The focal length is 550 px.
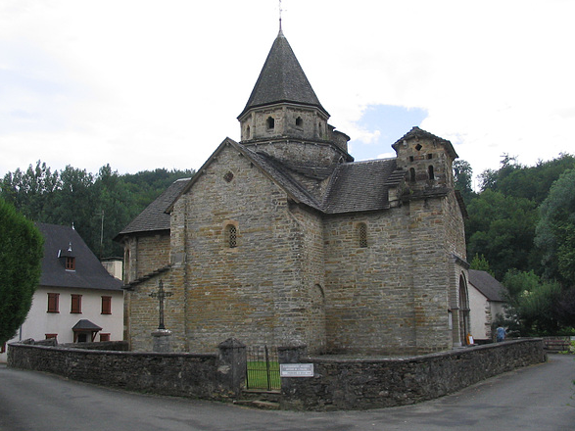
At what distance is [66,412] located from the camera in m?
12.3

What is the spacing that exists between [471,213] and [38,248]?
70.9 m

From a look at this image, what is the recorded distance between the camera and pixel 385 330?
2266 cm

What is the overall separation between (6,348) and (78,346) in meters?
11.9

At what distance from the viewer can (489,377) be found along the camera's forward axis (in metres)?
17.9

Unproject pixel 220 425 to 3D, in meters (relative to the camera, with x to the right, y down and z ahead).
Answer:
(-1.38, 4.34, 11.30)

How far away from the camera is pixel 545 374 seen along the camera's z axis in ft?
62.9

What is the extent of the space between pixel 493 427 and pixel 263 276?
40.7ft

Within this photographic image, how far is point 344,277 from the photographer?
23.7m

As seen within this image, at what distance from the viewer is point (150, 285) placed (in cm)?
2413

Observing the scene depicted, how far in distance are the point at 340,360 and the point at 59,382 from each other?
9191 mm

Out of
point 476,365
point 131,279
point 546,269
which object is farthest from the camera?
point 546,269

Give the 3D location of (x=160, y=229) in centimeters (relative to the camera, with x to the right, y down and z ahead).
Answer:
(-648, 72, 2791)

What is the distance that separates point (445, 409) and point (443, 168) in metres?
13.6

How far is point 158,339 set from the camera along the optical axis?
1852 centimetres

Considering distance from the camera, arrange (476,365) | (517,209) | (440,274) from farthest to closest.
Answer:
1. (517,209)
2. (440,274)
3. (476,365)

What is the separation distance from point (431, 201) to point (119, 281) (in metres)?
25.8

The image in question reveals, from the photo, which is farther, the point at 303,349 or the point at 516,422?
the point at 303,349

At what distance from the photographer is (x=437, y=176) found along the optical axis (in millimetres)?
24097

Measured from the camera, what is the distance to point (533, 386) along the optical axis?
1624 centimetres

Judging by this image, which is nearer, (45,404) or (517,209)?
(45,404)

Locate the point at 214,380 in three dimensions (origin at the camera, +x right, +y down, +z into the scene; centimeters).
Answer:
(-188, 422, 1399)
